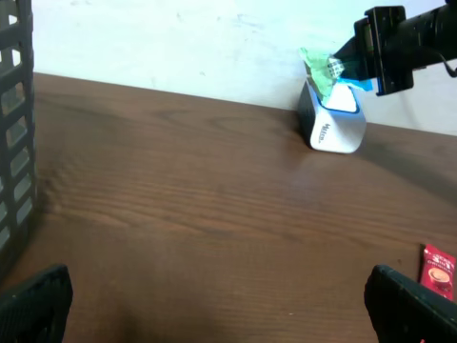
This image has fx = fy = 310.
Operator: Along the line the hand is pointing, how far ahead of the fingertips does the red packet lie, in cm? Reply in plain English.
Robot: The red packet: 18.1 centimeters.
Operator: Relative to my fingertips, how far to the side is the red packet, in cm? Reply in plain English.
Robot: My estimate is 23.8 centimeters to the right.
